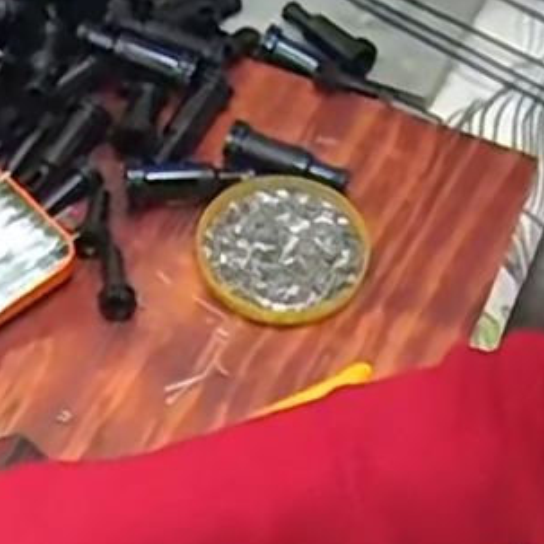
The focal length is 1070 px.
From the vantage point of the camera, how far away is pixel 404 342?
51.5 centimetres

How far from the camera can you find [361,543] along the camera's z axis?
38.1cm

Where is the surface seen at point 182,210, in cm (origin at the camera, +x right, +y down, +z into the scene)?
(-4.6, -3.1, 54.7)

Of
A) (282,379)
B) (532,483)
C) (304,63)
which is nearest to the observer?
(532,483)

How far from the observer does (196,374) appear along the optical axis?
0.493 m

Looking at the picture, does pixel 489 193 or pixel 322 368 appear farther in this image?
pixel 489 193

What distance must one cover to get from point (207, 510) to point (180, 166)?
224 mm

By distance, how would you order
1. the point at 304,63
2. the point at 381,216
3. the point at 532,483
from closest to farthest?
the point at 532,483
the point at 381,216
the point at 304,63

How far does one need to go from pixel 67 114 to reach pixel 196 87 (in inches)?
2.82

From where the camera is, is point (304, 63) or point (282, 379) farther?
point (304, 63)

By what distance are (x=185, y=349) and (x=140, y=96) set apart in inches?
6.54

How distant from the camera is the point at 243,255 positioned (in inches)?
20.79

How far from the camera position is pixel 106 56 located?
58.2 cm

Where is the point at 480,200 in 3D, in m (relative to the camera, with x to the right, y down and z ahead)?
(0.111, -0.038, 0.568)

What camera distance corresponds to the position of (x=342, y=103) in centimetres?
60.4

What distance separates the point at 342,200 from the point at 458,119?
0.112 metres

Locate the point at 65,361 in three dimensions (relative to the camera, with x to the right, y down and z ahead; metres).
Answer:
(-0.096, 0.042, 0.498)

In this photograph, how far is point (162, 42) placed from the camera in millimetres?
585

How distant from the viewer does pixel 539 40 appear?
0.667 m

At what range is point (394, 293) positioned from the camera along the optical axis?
1.726 feet

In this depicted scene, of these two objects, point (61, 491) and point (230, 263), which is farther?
point (230, 263)

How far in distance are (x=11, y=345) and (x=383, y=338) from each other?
176 millimetres

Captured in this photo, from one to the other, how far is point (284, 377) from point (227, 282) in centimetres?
5.5
